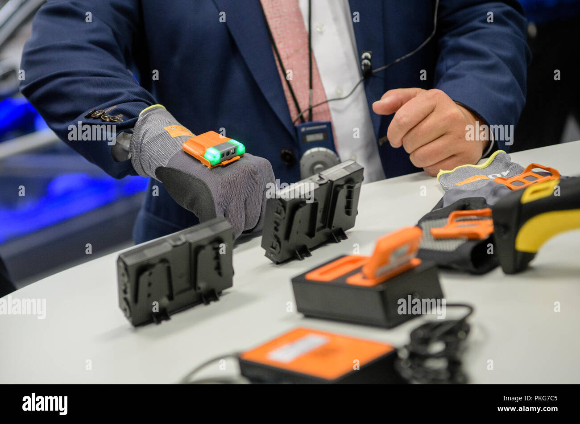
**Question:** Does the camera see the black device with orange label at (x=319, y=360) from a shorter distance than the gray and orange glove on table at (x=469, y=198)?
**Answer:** yes

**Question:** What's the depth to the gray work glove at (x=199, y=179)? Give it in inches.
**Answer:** approx. 37 inches

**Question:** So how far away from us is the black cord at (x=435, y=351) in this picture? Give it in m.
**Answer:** approx. 0.66 metres

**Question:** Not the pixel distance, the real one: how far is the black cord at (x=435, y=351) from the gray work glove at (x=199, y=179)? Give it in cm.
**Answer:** approx. 38 centimetres

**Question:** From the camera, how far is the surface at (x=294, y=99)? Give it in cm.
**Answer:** approx. 134 centimetres

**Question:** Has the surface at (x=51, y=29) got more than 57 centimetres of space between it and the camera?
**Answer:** yes

